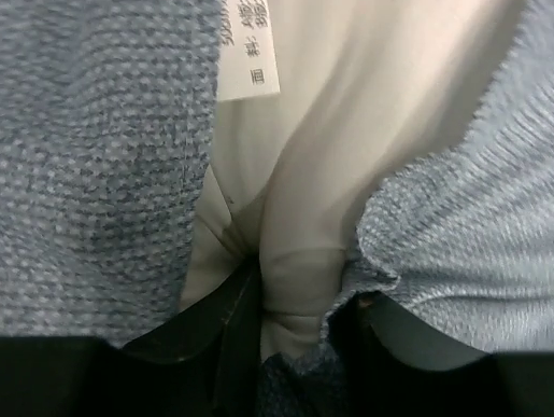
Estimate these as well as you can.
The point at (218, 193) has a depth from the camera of 12.3 cm.
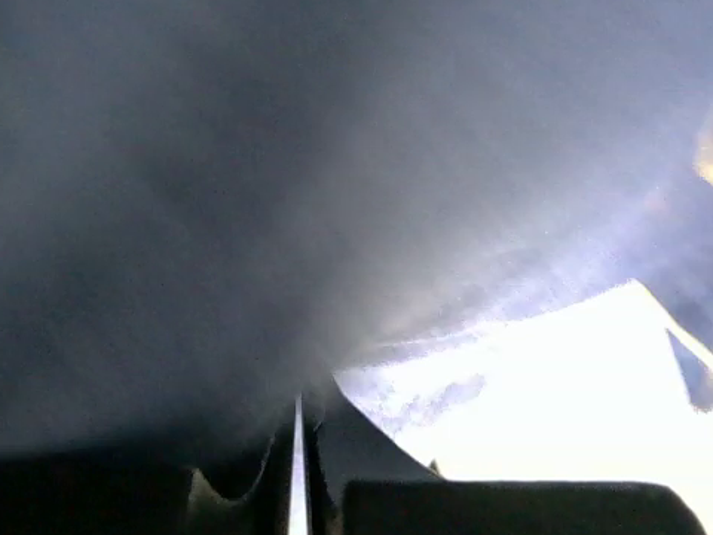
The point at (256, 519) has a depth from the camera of 4.3 cm.
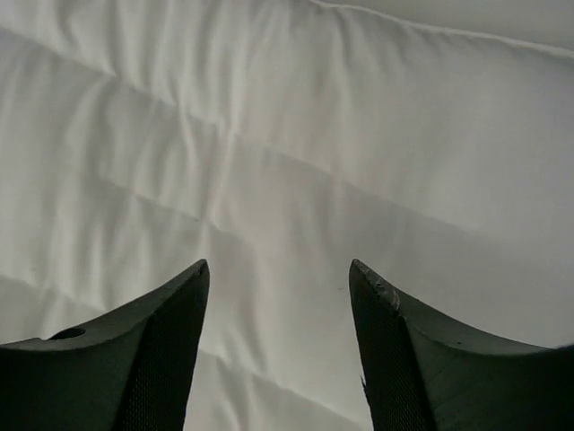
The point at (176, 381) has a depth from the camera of 10.6 cm.
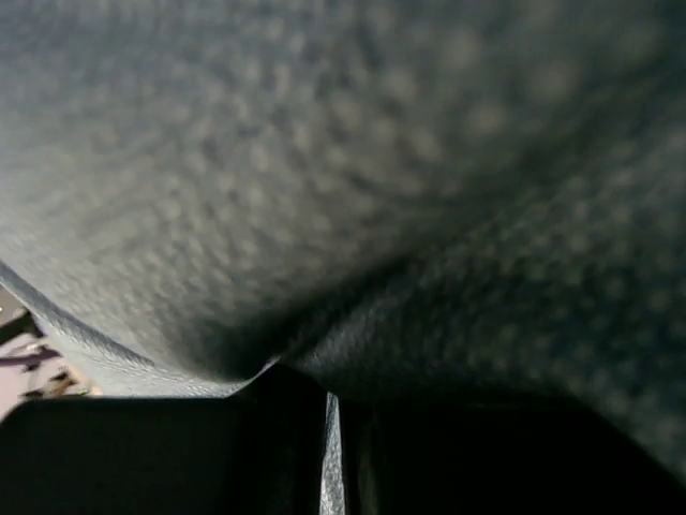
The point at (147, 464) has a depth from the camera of 3.1 cm.
